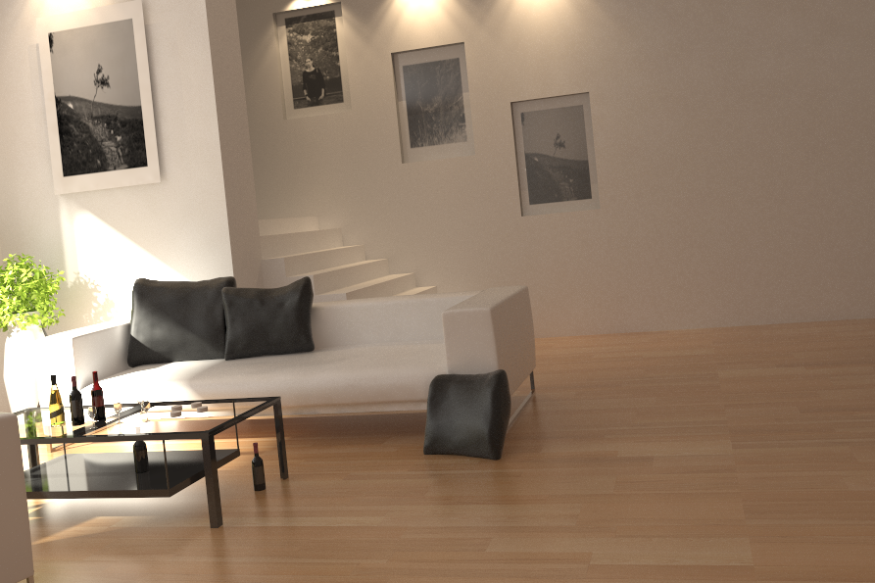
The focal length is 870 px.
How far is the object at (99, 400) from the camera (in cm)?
437.3
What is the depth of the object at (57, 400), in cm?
431.9
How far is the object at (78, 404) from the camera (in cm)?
429.7
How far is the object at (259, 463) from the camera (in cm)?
435.4
